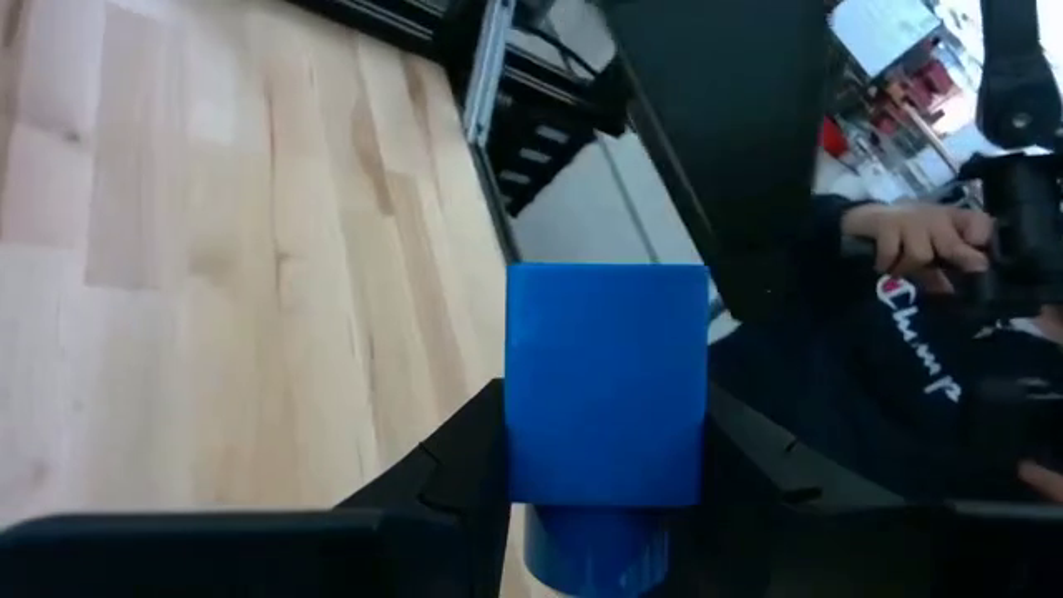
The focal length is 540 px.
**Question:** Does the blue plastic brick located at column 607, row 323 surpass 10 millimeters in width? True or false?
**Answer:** True

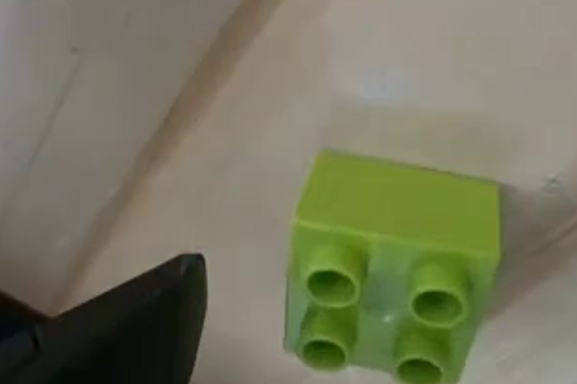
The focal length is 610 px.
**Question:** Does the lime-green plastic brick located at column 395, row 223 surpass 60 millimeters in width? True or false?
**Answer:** False

